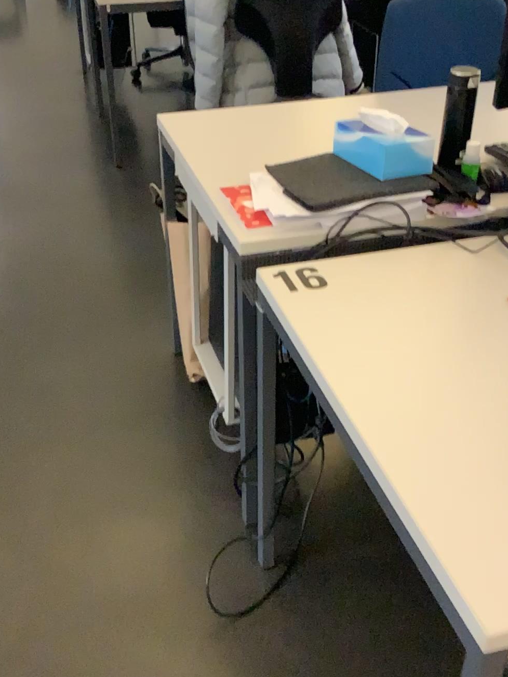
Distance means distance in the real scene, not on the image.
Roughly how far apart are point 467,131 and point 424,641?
1064 millimetres

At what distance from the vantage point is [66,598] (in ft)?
5.77

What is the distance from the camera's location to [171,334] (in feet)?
8.65

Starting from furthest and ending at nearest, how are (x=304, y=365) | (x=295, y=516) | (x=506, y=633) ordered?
(x=295, y=516) > (x=304, y=365) > (x=506, y=633)

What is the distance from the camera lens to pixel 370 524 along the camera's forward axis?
192 cm

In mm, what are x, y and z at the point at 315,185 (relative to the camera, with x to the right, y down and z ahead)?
(120, -297, 1627)

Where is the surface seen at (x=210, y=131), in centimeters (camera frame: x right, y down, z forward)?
(-11, -51, 207)

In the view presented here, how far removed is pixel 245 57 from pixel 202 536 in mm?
2256

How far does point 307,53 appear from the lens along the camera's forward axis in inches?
131

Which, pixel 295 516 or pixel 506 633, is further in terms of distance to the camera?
pixel 295 516

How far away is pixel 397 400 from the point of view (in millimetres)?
1125

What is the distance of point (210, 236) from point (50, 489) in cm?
79

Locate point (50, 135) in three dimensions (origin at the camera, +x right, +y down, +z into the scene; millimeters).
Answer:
(-1037, -1036, 4262)

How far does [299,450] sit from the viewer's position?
6.20 ft

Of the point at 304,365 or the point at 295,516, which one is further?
the point at 295,516

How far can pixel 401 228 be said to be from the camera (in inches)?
62.0

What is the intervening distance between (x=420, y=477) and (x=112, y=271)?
2.18 m

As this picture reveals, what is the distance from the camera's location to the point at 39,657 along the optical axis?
163cm

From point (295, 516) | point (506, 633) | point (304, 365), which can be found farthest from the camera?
point (295, 516)

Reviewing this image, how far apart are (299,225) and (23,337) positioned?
1382mm

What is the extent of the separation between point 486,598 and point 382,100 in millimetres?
1609

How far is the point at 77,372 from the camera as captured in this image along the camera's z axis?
8.12 ft
